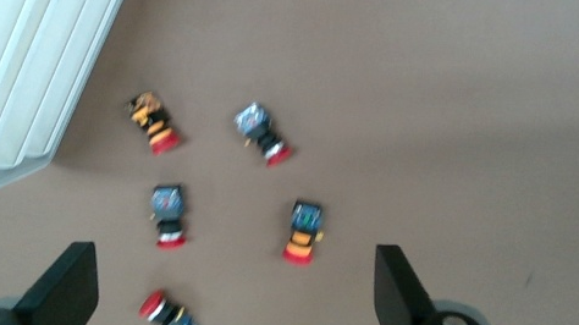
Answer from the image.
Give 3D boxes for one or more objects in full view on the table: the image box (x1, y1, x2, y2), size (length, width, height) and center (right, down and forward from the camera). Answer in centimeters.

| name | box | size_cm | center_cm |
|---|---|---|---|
| small toy figure | [126, 92, 181, 155] | [7.8, 3.5, 3.6] | [-17.2, -5.1, 59.8] |
| small toy figure | [235, 103, 292, 167] | [8.1, 4.0, 2.6] | [-3.4, -3.5, 60.6] |
| small toy figure | [150, 184, 186, 249] | [8.1, 3.8, 3.0] | [-15.7, 6.9, 62.9] |

